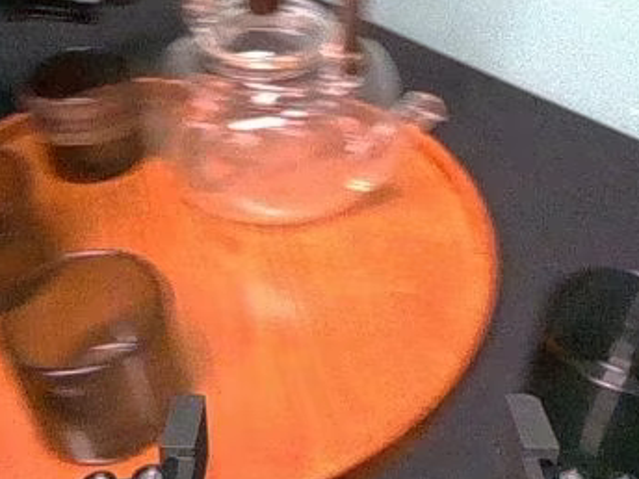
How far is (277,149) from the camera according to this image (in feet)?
1.241

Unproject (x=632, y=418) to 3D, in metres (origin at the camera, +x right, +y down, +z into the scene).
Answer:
(0.115, 0.066, 0.269)

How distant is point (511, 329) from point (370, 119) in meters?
0.128

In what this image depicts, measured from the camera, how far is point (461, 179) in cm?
42.3

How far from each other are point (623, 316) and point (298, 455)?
152 mm

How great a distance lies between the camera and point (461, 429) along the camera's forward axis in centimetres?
31.4

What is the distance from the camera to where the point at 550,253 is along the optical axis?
39.4cm

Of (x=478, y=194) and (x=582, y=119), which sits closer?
(x=478, y=194)

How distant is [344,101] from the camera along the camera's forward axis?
1.227 feet

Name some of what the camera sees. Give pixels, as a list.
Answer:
- glass (626, 364)

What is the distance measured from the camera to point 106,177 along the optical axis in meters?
0.447

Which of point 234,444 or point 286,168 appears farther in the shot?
point 286,168

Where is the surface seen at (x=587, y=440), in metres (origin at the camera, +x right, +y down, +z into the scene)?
(0.104, 0.078, 0.285)

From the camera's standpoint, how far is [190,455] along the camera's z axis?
164 millimetres

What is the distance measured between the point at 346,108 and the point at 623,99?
0.222 m

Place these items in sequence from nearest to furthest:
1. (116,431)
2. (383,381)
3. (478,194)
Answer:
(116,431) → (383,381) → (478,194)

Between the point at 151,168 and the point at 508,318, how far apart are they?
0.778ft

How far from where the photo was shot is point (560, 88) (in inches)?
20.48
